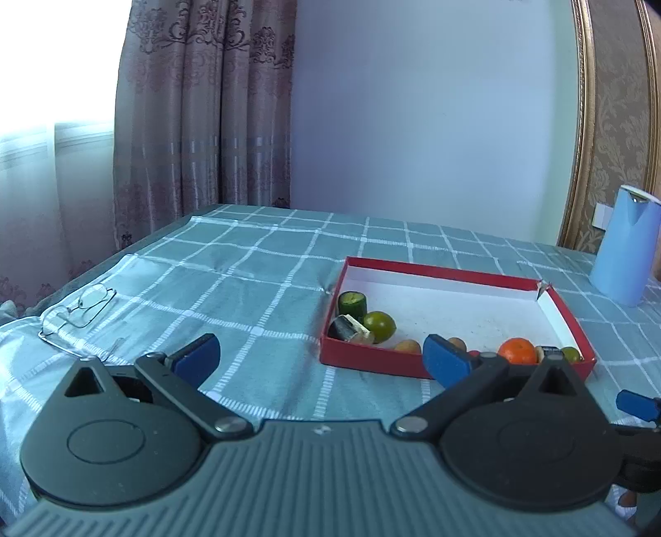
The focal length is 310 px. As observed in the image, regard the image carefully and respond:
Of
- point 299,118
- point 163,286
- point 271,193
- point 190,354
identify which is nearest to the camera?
point 190,354

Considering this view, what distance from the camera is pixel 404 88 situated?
106.5 cm

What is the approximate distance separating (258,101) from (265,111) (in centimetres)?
6.3

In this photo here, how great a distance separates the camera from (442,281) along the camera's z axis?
1.370 feet

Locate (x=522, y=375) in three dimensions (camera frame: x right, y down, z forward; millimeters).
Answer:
(65, 37, 80)

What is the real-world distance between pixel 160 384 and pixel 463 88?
1.280m

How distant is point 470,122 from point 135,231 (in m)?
1.235

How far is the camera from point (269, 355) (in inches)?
11.36

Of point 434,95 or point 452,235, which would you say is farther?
point 434,95

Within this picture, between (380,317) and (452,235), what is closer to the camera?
(380,317)

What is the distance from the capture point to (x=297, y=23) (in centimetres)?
111.8

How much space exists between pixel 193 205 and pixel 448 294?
81.9 cm

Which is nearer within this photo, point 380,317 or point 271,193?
point 380,317

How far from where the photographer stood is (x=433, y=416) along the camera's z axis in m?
0.062

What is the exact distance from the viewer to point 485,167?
1037mm

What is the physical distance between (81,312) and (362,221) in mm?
601

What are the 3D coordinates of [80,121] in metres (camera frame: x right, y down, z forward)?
(-0.710, -0.413, 0.623)

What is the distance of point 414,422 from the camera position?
61mm

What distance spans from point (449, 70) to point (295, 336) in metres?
1.168

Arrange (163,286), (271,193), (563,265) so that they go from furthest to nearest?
(271,193), (563,265), (163,286)

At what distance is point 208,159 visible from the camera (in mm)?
928

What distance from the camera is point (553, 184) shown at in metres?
0.914

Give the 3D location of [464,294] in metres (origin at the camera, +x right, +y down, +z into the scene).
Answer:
(0.205, 0.047, 0.411)
